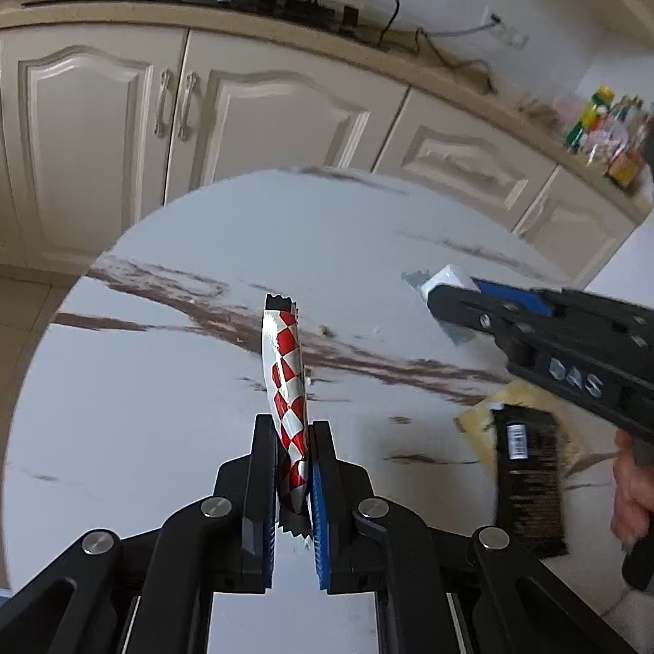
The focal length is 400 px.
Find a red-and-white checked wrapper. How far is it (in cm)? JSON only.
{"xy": [282, 354], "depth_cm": 10.2}
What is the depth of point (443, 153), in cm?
74.7
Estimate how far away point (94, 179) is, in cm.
78.3
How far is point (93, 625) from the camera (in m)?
0.044
